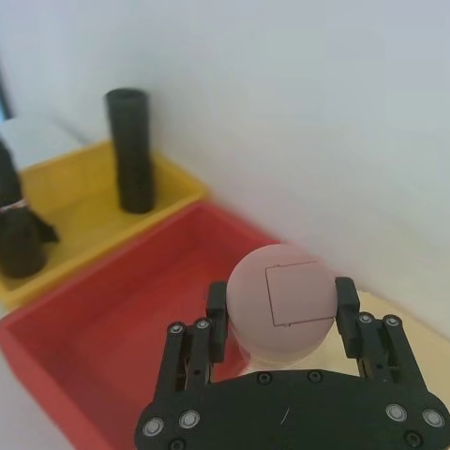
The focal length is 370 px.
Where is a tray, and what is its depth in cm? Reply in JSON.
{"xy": [82, 346], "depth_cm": 35.6}
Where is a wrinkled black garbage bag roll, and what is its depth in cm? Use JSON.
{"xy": [4, 220], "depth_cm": 34.7}
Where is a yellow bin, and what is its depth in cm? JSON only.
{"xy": [70, 189], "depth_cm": 48.9}
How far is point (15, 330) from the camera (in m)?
0.297
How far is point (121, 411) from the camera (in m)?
0.319
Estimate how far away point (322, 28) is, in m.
0.278
